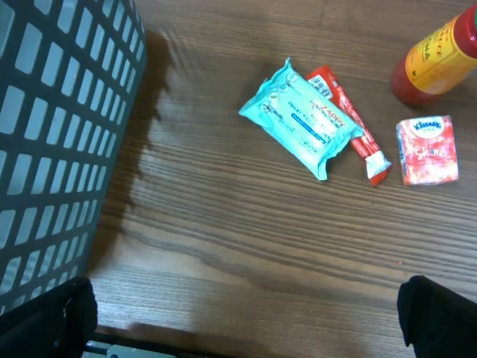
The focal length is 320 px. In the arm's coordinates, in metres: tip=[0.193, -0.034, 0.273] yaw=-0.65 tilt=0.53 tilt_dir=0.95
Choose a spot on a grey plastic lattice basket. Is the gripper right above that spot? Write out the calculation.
Grey plastic lattice basket: at (40, 59)
Going straight down, the gripper lands at: (255, 225)
Gap right in the image ~ -0.128 m
Gap up in the image ~ 0.112 m
Image right, in the arm's axes = (cos(yaw), sin(yaw)) = (cos(-0.65), sin(-0.65)) = (0.796, -0.605)
Image up, in the arm's axes = (-sin(yaw), cos(yaw)) = (0.605, 0.796)
Move = gap right * image right + gap up * image up = -0.128 * (0.796, -0.605) + 0.112 * (0.605, 0.796) = (-0.034, 0.167) m
Target = tip + move = (0.193, -0.034) + (-0.034, 0.167) = (0.159, 0.133) m
Distance to move = sqrt((-0.034)**2 + 0.167**2) = 0.170 m
Lined up (within 0.02 m)? 0.170 >= 0.02, so no
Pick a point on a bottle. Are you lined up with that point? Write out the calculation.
Bottle: at (437, 64)
Going straight down, the gripper lands at: (255, 225)
Gap right in the image ~ 0.169 m
Gap up in the image ~ 0.156 m
Image right, in the arm's axes = (cos(yaw), sin(yaw)) = (cos(-0.65), sin(-0.65)) = (0.796, -0.605)
Image up, in the arm's axes = (-sin(yaw), cos(yaw)) = (0.605, 0.796)
Move = gap right * image right + gap up * image up = 0.169 * (0.796, -0.605) + 0.156 * (0.605, 0.796) = (0.229, 0.022) m
Target = tip + move = (0.193, -0.034) + (0.229, 0.022) = (0.422, -0.012) m
Distance to move = sqrt(0.229**2 + 0.022**2) = 0.230 m
Lined up (within 0.02 m)? 0.230 >= 0.02, so no
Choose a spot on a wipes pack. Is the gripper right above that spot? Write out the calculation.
Wipes pack: at (287, 108)
Going straight down, the gripper lands at: (255, 225)
Gap right in the image ~ 0.035 m
Gap up in the image ~ 0.131 m
Image right, in the arm's axes = (cos(yaw), sin(yaw)) = (cos(-0.65), sin(-0.65)) = (0.796, -0.605)
Image up, in the arm's axes = (-sin(yaw), cos(yaw)) = (0.605, 0.796)
Move = gap right * image right + gap up * image up = 0.035 * (0.796, -0.605) + 0.131 * (0.605, 0.796) = (0.107, 0.083) m
Target = tip + move = (0.193, -0.034) + (0.107, 0.083) = (0.300, 0.049) m
Distance to move = sqrt(0.107**2 + 0.083**2) = 0.135 m
Lined up (within 0.02 m)? 0.135 >= 0.02, so no
